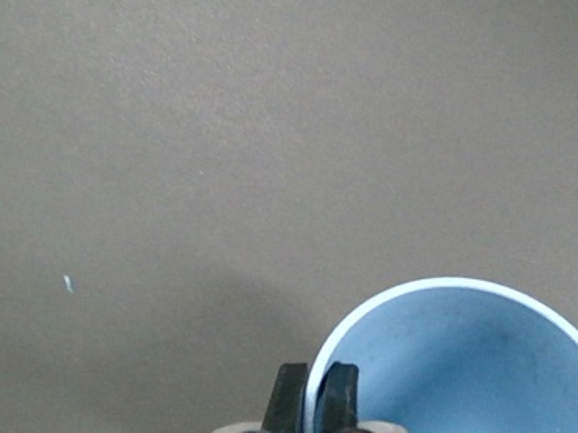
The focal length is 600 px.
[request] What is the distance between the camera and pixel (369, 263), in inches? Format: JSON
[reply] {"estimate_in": 11.2}
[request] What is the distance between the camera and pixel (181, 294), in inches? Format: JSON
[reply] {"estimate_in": 11.4}
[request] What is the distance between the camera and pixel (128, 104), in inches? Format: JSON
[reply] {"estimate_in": 12.0}
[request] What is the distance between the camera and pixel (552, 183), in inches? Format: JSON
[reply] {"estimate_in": 11.1}
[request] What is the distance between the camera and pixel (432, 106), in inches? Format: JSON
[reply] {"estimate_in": 11.5}
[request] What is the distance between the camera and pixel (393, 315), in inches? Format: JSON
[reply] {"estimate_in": 6.6}
